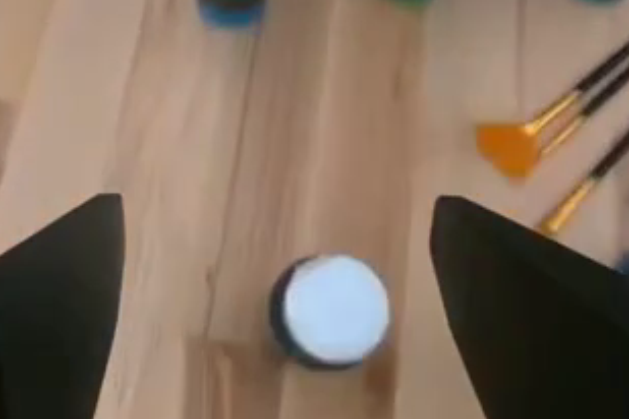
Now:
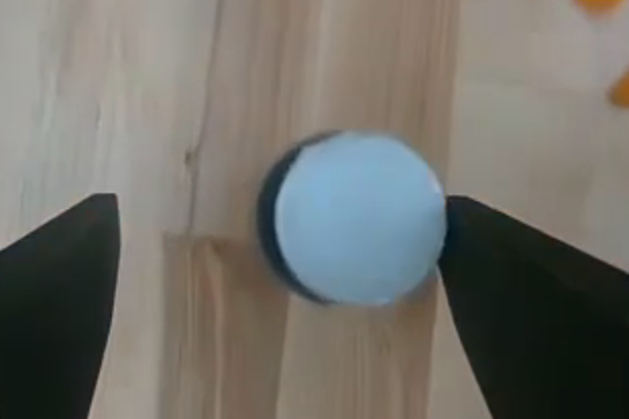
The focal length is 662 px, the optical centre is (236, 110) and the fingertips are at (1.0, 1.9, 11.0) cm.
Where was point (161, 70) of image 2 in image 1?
[190, 209]
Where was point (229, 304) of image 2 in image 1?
[234, 393]
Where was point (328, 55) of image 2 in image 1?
[316, 202]
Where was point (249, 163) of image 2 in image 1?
[254, 282]
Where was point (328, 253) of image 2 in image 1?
[320, 326]
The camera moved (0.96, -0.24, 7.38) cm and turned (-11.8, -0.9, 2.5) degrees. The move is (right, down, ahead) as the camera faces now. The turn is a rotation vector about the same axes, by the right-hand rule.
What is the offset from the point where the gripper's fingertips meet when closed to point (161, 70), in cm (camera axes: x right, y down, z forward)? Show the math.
In image 1: (190, 209)
Lens distortion: small
Corrected for the turn = (190, 209) rotated by (11.8, 0.9, -2.5) degrees = (202, 74)
Shift in x = 202 - 161 = 41 px
Pixels from centre = 202 - 236 = -34 px
Depth = (focal length * move right - pixels from centre * move ahead) / shift = (662 * 0.96 - (-34) * 7.38) / 41 = (635.52 - (-250.92)) / 41 = 886.44 / 41 = 21.6 cm
Right of the camera = (x - centre x) * depth / focal length = (161 - 236) * 21.6 / 662 = -2.4 cm
Down from the camera = (y - centre y) * depth / focal length = (70 - 110) * 21.6 / 662 = -1.3 cm
Offset = (right, down, depth) - fingertips = (-2.4, -1.3, 21.6) - (1.0, 1.9, 11.0) = (-3.4, -3.2, 10.6) cm
Between the fingers? no
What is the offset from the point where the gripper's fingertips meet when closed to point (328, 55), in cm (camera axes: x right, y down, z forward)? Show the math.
In image 1: (316, 202)
Lens distortion: small
Corrected for the turn = (316, 202) rotated by (11.8, 0.9, -2.5) degrees = (327, 61)
Shift in y = 61 - 55 = 6 px, too small to triangulate
Estimated depth ≈ 21.0 cm
Right of the camera = (x - centre x) * depth / focal length = (328 - 236) * 21.0 / 662 = 2.9 cm
Down from the camera = (y - centre y) * depth / focal length = (55 - 110) * 21.0 / 662 = -1.7 cm
Offset = (right, down, depth) - fingertips = (2.9, -1.7, 21.0) - (1.0, 1.9, 11.0) = (1.9, -3.6, 10.0) cm
Between the fingers? no
